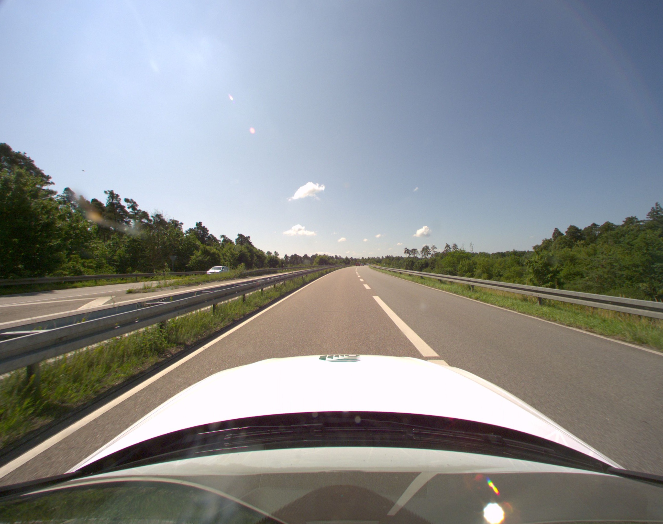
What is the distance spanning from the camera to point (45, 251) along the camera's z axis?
17633 mm

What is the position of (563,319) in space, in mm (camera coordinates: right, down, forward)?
(5560, 1424, 6077)

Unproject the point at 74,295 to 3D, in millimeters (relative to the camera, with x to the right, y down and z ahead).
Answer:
(-13235, 1724, 12545)

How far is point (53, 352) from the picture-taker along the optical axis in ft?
8.90

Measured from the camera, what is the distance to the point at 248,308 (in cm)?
800

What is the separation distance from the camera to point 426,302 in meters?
9.26

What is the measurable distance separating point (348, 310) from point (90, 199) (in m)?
75.5

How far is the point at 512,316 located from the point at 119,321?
8.66m

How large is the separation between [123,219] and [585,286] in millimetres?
78564

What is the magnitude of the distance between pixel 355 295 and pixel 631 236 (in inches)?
1847

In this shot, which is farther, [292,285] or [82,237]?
[82,237]

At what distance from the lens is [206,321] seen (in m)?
5.83

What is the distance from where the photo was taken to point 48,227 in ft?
56.5

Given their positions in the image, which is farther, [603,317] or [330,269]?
[330,269]

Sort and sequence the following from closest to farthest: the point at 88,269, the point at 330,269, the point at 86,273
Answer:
the point at 86,273 → the point at 88,269 → the point at 330,269

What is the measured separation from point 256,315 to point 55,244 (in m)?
22.8

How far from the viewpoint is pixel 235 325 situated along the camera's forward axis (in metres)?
6.09

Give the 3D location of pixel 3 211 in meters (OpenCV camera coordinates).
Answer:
(-19.50, -2.83, 14.53)

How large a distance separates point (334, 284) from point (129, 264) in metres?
43.5

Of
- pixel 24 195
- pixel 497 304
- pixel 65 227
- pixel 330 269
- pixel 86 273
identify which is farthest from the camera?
pixel 330 269

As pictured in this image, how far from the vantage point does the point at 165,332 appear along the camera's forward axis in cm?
461

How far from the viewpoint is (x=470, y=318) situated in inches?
259

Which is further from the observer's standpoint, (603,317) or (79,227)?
(79,227)
